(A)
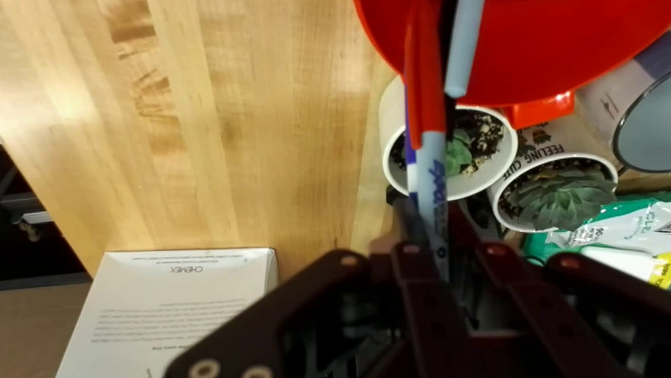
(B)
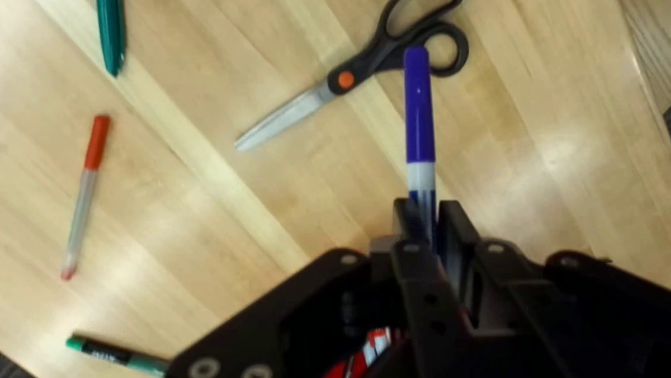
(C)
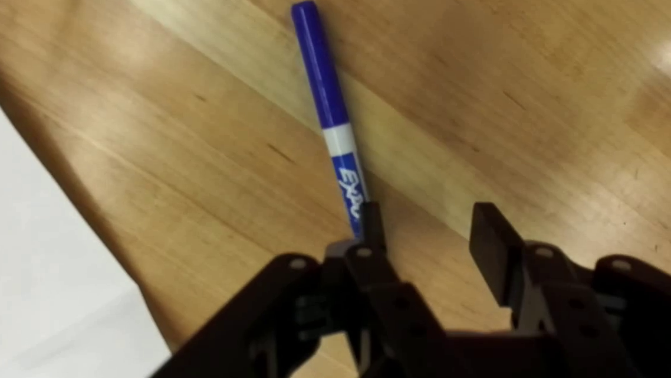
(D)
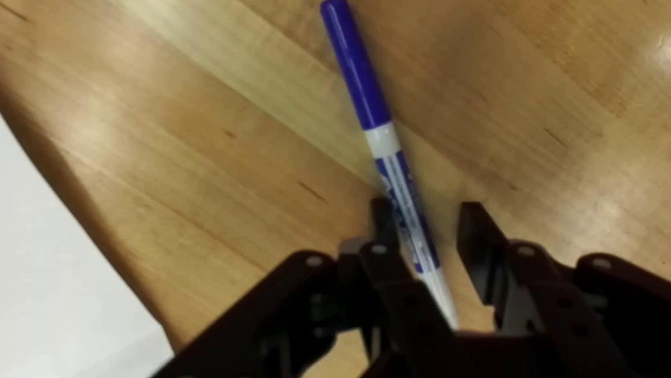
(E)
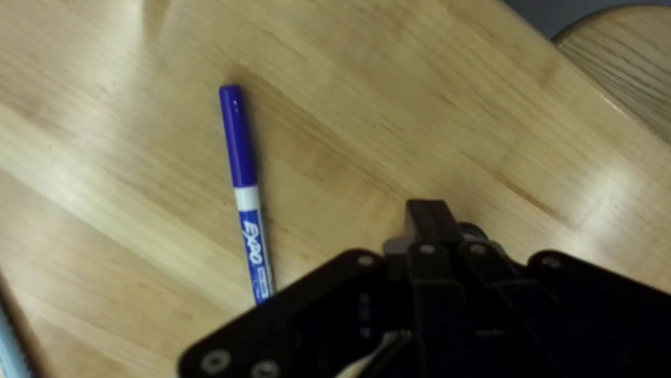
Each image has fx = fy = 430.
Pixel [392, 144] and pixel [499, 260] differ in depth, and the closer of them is pixel [499, 260].
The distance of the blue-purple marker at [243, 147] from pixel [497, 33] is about 134 mm.
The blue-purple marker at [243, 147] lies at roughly 202 mm from the camera.
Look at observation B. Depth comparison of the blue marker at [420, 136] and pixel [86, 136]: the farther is pixel [86, 136].
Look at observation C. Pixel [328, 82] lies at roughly 162 mm from the camera.
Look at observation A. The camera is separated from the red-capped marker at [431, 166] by 143 mm.
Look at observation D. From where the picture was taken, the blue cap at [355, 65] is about 151 mm away.
